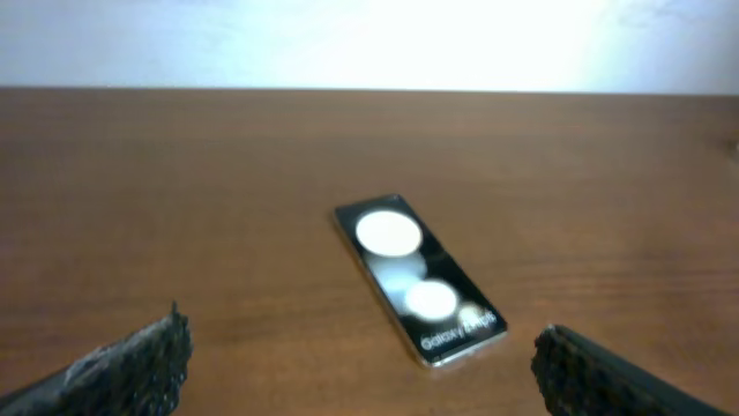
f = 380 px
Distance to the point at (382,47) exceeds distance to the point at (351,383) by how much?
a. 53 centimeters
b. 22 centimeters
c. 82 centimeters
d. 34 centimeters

d

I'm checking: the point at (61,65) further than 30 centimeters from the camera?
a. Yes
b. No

a

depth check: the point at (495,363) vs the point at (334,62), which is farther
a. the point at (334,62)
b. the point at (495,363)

a

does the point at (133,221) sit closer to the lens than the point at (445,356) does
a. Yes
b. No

b

